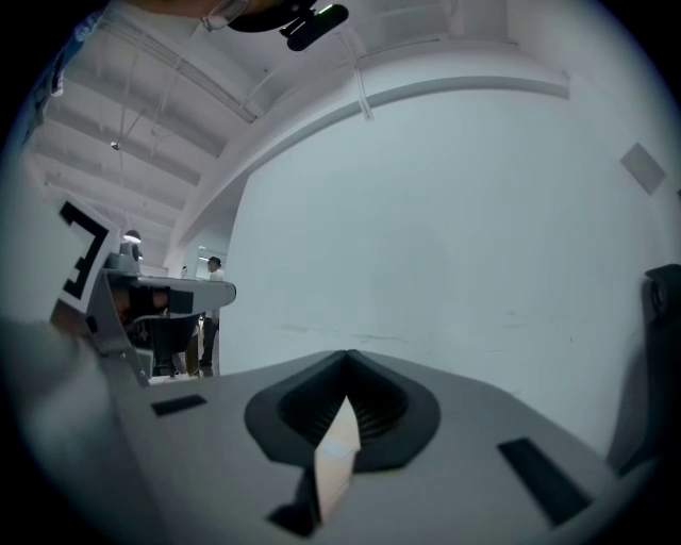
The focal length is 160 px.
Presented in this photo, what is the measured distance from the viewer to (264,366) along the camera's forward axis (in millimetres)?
607

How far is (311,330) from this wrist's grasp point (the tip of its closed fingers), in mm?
464

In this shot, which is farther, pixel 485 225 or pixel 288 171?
pixel 288 171

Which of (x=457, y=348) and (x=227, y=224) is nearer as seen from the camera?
(x=457, y=348)

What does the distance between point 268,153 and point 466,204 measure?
1289 millimetres

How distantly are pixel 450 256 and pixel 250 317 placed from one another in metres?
0.858

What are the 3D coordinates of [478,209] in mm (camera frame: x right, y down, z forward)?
(381, -176, 361)

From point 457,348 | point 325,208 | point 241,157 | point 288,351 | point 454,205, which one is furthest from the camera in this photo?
point 241,157

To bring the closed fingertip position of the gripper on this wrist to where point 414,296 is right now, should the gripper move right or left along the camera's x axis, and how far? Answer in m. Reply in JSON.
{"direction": "right", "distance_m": 0.195}

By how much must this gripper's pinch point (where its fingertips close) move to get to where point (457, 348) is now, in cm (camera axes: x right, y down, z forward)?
(28.5, 13.8, 21.9)

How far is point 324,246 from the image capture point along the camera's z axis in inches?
22.97

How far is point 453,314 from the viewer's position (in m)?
0.349

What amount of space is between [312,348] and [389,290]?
1.072 feet

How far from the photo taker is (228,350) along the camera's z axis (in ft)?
2.538

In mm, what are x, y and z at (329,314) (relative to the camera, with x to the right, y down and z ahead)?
(-47, 142, 512)

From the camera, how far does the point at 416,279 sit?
41.2cm

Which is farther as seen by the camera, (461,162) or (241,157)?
(241,157)

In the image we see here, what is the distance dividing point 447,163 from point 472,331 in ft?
1.704

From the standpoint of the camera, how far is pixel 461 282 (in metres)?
0.355

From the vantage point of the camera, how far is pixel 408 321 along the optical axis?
0.397 meters

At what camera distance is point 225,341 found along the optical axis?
80.7 cm

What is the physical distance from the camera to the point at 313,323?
0.533m

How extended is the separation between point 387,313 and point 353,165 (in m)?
0.594

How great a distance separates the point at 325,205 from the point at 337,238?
0.175 meters

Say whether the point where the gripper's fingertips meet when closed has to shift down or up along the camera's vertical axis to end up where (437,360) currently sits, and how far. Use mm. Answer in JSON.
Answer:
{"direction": "down", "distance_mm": 170}

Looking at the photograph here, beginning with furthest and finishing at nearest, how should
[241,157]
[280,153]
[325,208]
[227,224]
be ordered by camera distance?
[227,224] → [241,157] → [280,153] → [325,208]

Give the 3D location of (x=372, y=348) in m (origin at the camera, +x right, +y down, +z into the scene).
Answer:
(0.082, 0.218, 0.423)
